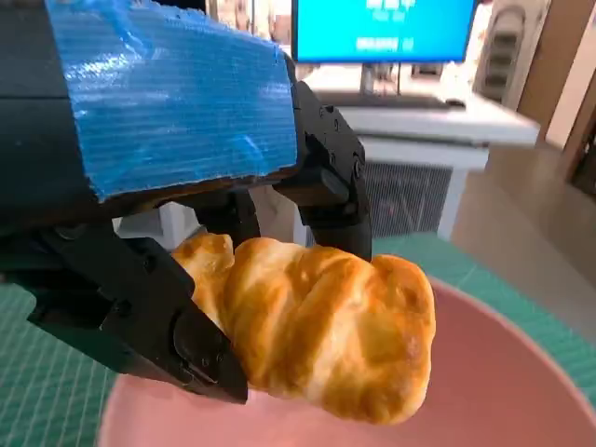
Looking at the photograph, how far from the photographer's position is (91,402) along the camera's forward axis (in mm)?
246

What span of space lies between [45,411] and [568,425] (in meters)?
0.299

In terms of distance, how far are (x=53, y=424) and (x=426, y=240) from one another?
0.430 metres

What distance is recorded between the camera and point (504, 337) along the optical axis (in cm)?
19.9

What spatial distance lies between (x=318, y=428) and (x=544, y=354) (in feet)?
0.441

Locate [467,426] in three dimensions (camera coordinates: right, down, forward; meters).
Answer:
(0.095, 0.112, 0.203)

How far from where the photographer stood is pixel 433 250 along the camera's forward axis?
46.4 centimetres

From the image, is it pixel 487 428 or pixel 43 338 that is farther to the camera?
pixel 43 338

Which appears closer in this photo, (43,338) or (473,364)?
(473,364)

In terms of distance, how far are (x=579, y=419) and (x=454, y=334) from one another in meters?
0.070

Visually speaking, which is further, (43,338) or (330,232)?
(43,338)

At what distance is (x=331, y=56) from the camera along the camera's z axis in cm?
100.7

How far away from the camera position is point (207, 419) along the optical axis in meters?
0.186

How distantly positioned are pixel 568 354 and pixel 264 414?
0.263 m

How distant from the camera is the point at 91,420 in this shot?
0.768 feet

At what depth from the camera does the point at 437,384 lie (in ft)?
0.721

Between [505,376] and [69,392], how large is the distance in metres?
0.279

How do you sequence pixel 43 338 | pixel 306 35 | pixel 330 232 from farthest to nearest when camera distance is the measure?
pixel 306 35
pixel 43 338
pixel 330 232

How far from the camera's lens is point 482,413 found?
19.8 centimetres

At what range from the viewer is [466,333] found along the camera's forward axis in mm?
215

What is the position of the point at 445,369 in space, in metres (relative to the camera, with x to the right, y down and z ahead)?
(0.090, 0.087, 0.219)

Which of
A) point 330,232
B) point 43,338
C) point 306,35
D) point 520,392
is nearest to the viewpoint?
point 330,232

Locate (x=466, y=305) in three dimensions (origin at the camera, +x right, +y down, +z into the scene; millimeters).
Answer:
(101, 48, 217)
